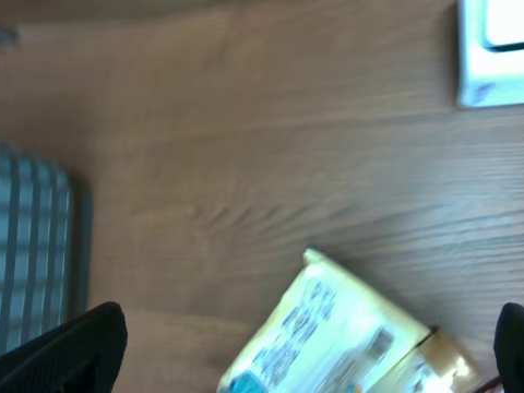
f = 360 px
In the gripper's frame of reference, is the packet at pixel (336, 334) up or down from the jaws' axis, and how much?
Down by 18.2 cm
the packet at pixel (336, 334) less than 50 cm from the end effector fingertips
Yep
